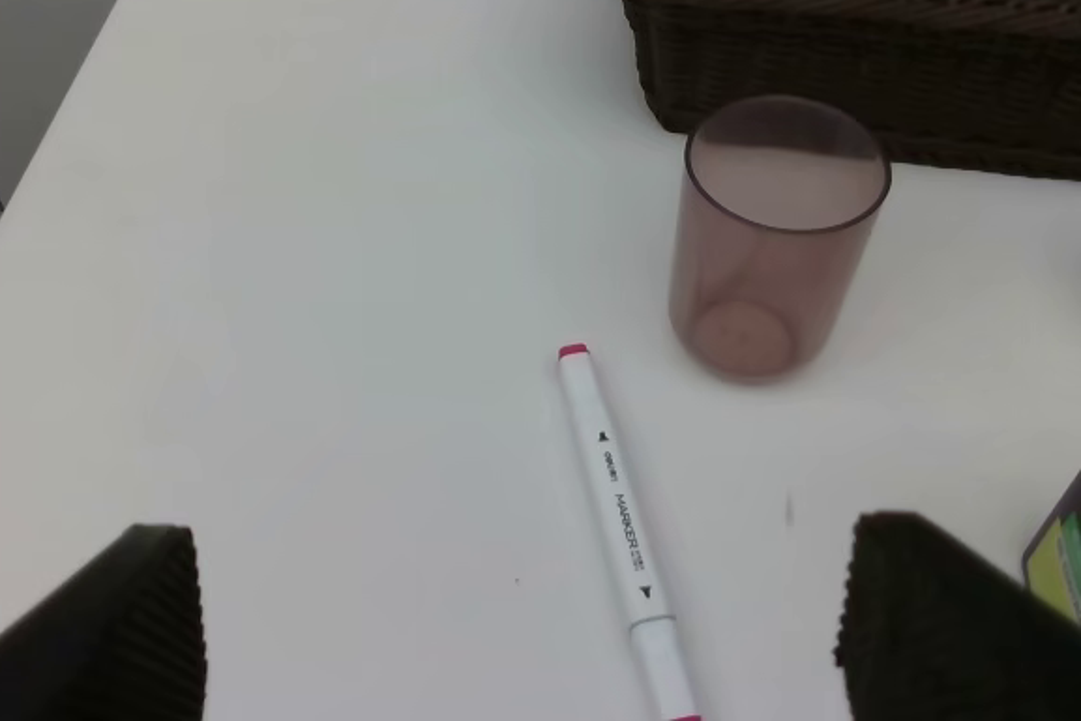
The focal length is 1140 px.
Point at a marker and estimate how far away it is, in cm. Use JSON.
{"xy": [622, 527], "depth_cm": 35.8}
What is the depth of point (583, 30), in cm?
53.9
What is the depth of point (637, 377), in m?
0.409
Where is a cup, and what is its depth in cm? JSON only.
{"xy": [776, 235], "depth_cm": 34.0}
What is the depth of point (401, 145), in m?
0.491
